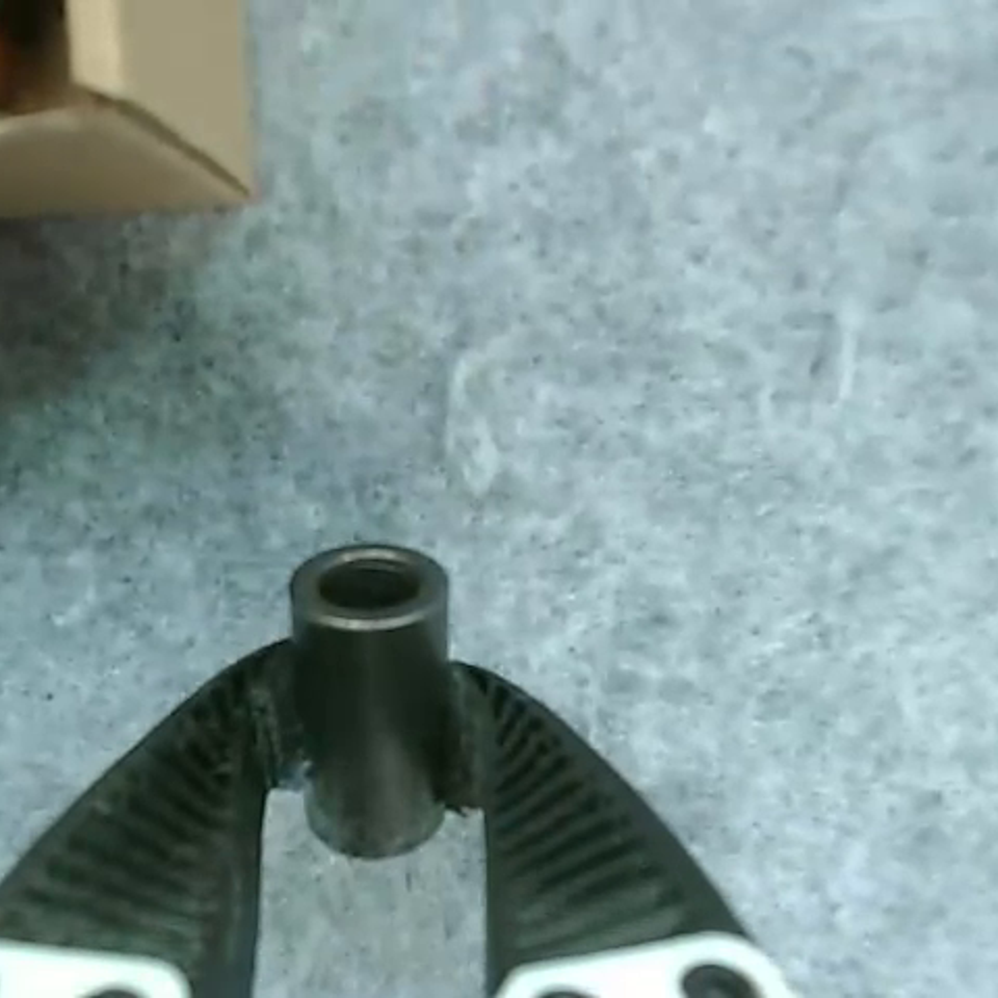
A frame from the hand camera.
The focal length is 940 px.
What is the length of the black cylindrical sleeve at its widest or tallest, whichever is longer? Tell me briefly.
In real life, the black cylindrical sleeve is about 1.6 inches long.

What's the black cylindrical sleeve's width? Tell me briefly.
The estimated width of the black cylindrical sleeve is 0.8 inches.

How far is the black cylindrical sleeve from where the picture was taken? Tell me briefly.
Measured from the camera, the black cylindrical sleeve is 4.3 inches away.

